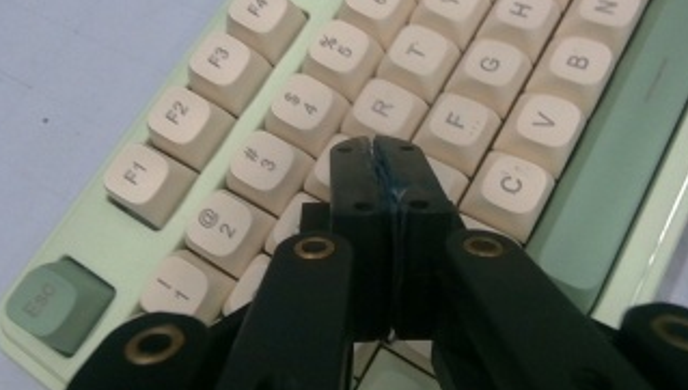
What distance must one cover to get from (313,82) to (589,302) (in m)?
0.085

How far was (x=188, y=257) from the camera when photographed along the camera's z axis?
0.377 feet

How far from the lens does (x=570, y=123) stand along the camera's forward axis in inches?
4.41

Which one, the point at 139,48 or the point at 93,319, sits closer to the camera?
the point at 93,319

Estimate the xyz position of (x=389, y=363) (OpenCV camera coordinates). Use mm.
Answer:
(10, 37, 102)

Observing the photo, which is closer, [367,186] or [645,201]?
[367,186]

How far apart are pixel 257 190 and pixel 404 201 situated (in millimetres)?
46

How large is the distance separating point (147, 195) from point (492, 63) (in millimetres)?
95

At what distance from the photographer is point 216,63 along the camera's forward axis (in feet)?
0.420

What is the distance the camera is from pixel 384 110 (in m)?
0.121

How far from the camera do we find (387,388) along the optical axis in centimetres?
9.9

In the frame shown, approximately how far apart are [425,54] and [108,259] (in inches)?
3.94

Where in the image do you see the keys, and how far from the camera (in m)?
(380,110), 0.122 m

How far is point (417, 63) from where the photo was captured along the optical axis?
0.125 metres

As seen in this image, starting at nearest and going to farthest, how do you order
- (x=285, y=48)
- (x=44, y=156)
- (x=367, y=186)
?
(x=367, y=186) → (x=285, y=48) → (x=44, y=156)

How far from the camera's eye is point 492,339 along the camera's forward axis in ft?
0.199

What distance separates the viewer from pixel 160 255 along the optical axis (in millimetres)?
122

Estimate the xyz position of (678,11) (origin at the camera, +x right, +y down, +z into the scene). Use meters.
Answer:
(0.085, -0.047, 0.119)
